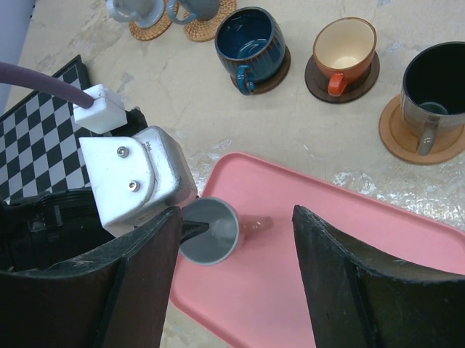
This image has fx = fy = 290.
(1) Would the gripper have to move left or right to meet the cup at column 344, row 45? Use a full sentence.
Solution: In the photo, the cup at column 344, row 45 is found to the right of the gripper.
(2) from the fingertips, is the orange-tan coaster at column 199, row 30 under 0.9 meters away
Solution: yes
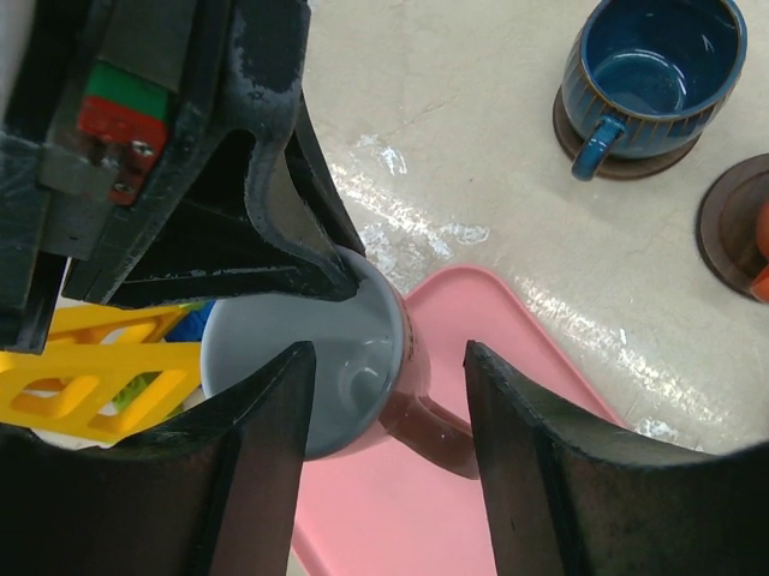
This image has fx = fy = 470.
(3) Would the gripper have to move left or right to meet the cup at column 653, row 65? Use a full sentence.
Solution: In the photo, the cup at column 653, row 65 is found to the right of the gripper.
